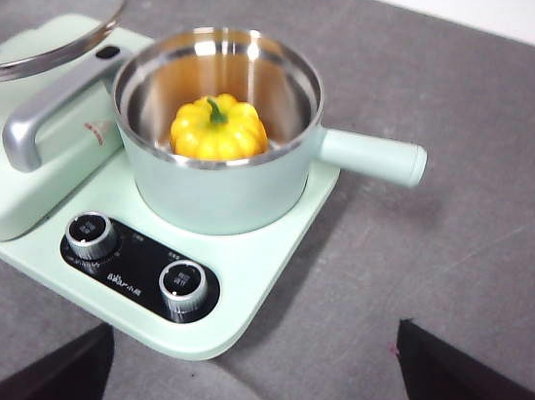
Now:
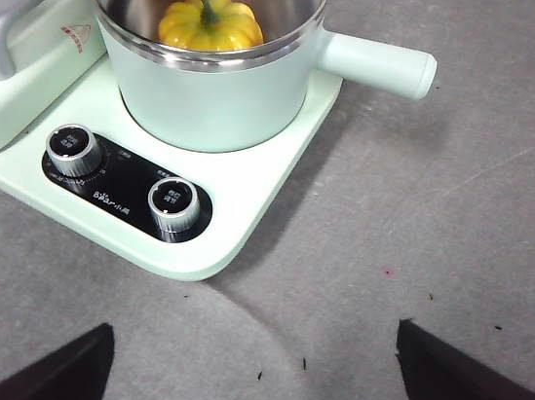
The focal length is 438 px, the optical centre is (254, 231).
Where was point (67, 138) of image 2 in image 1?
[86, 225]
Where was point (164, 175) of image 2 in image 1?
[174, 257]
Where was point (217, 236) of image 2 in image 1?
[225, 315]
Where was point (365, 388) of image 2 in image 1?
out of view
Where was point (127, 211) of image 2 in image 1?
[138, 293]
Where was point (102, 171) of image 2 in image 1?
[117, 254]
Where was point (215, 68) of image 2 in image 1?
[223, 167]
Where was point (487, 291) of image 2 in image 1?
hidden
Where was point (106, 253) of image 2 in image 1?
[116, 331]
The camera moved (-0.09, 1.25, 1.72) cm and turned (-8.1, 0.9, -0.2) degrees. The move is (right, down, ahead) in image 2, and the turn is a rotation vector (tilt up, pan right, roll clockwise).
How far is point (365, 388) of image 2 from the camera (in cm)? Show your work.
In image 1: out of view, so can't triangulate
Estimated depth ≈ 31.4 cm
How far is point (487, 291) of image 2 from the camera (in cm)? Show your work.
In image 1: hidden, so can't triangulate
Estimated depth ≈ 35.3 cm
